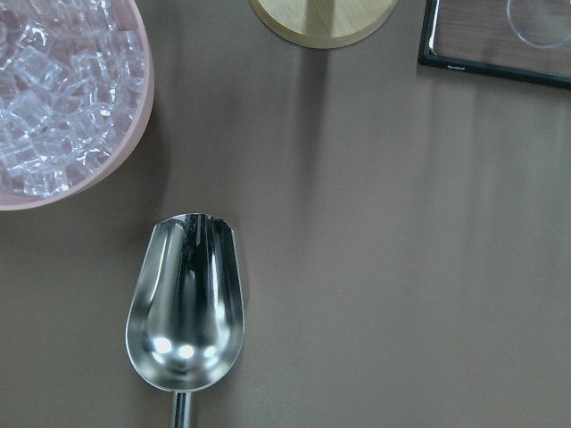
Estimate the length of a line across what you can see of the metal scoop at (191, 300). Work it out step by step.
Actual span ~ 14.9 cm
Endpoints: (169, 390), (213, 217)
Span in the image = sqrt((213 - 169)**2 + (390 - 217)**2) = 179 px
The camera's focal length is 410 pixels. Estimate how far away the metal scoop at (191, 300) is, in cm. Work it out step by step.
Depth = focal length * actual span / span in the image = 410 * 14.9 / 179 = 34.1 cm
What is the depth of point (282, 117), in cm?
38.5
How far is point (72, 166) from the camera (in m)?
0.313
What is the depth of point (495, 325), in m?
0.390
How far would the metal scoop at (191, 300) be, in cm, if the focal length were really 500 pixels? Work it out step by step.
Depth = focal length * actual span / span in the image = 500 * 14.9 / 179 = 41.6 cm
